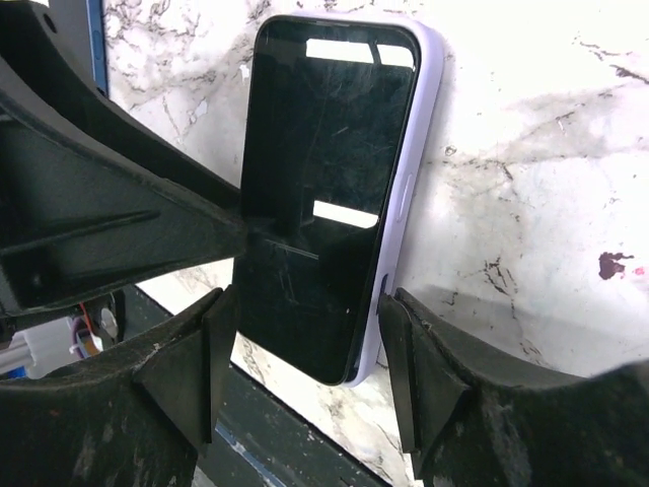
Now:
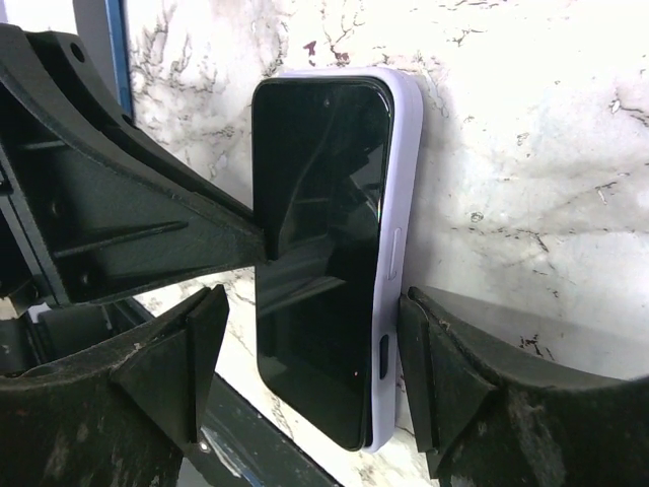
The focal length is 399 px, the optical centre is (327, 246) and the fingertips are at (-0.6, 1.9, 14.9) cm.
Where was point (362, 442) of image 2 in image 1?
[344, 377]
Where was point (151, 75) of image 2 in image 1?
[128, 18]
